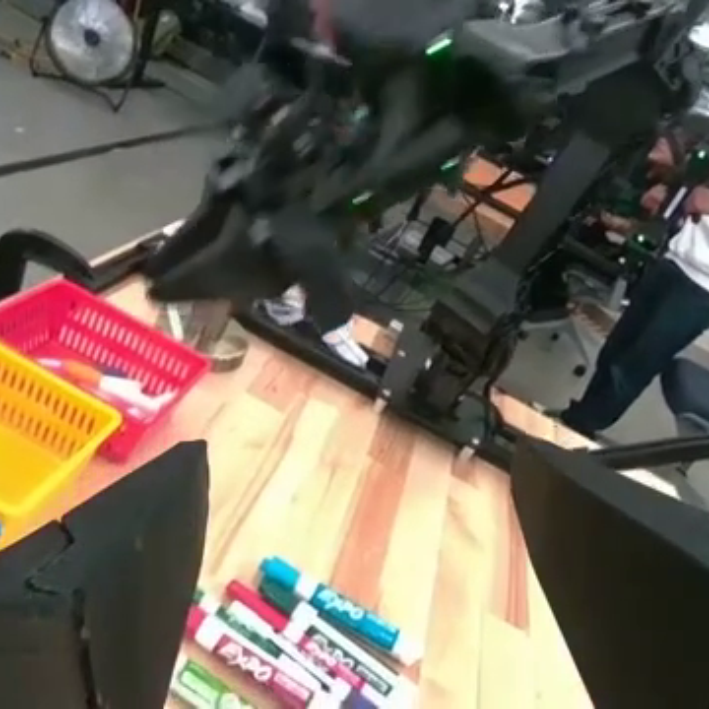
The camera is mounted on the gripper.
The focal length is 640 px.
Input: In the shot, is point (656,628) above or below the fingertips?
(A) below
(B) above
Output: (A)
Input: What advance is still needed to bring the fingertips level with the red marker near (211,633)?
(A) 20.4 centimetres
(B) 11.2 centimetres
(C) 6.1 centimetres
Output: (A)
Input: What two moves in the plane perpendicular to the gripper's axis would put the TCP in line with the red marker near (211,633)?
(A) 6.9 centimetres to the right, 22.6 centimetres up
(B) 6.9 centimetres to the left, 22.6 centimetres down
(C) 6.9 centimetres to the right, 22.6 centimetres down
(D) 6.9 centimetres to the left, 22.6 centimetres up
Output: (B)
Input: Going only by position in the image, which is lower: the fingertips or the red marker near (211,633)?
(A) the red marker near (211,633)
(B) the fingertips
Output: (A)
